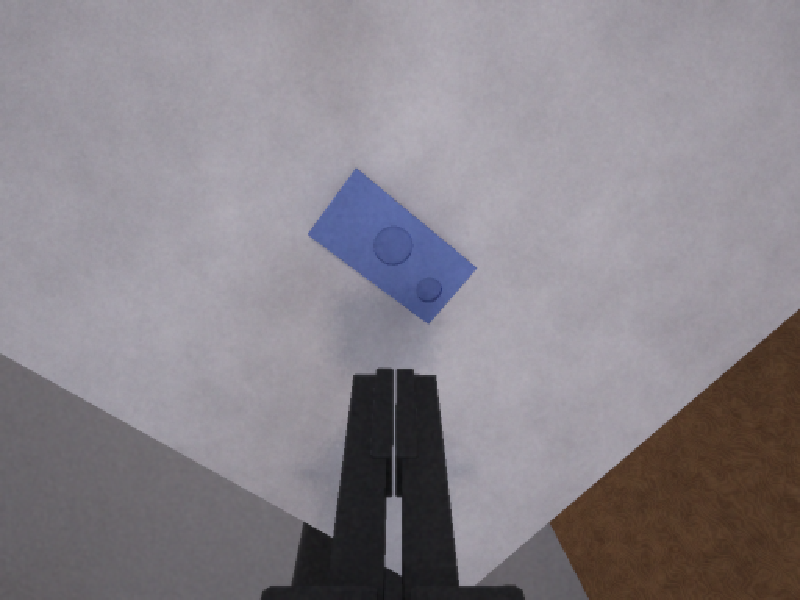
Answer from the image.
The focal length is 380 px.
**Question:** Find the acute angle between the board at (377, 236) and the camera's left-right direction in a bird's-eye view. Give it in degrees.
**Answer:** 39 degrees

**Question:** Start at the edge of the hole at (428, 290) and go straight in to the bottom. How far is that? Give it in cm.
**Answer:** 0.4 cm

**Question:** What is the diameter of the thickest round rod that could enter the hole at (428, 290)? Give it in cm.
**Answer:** 1.4 cm

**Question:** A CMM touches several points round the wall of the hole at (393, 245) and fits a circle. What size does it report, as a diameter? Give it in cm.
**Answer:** 2.0 cm

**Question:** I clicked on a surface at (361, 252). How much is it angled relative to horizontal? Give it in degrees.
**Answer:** 0 degrees

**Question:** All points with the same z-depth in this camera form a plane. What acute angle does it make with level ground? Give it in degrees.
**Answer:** 19 degrees

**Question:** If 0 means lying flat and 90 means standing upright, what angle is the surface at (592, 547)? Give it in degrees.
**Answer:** 90 degrees

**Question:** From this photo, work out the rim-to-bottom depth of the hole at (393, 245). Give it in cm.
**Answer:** 0.5 cm

